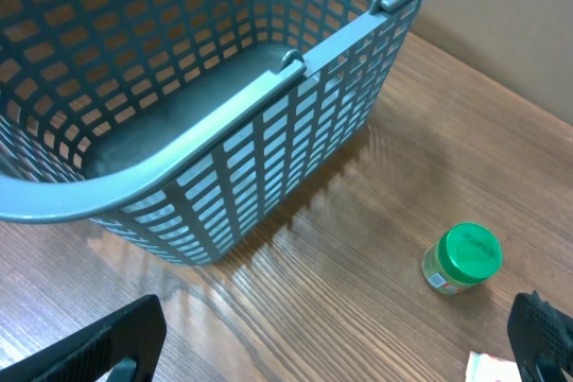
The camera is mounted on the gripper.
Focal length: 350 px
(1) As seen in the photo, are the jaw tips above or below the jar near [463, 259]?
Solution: below
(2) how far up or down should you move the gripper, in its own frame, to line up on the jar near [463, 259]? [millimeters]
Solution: down 159
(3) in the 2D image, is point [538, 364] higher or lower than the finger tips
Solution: lower
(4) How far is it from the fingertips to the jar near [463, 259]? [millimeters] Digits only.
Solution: 313
